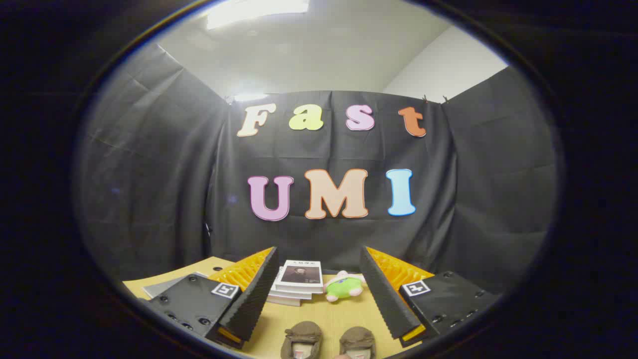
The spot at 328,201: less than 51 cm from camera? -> No.
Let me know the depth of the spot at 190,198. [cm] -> 80.1 cm.
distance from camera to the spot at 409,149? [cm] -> 94.5 cm.
